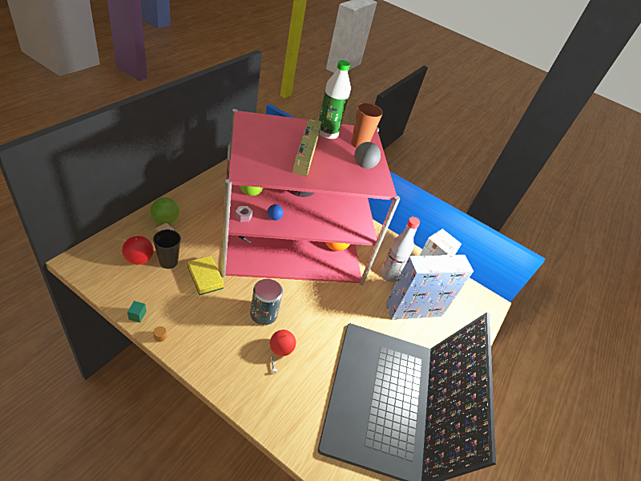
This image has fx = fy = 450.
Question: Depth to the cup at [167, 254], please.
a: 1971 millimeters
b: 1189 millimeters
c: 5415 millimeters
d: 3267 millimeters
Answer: b

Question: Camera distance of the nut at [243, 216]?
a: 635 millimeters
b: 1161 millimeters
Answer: b

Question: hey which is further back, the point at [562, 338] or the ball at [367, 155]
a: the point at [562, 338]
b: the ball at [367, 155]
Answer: a

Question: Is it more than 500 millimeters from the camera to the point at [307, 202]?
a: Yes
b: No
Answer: a

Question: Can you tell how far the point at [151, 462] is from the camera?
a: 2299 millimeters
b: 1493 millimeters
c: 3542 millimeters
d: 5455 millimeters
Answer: b

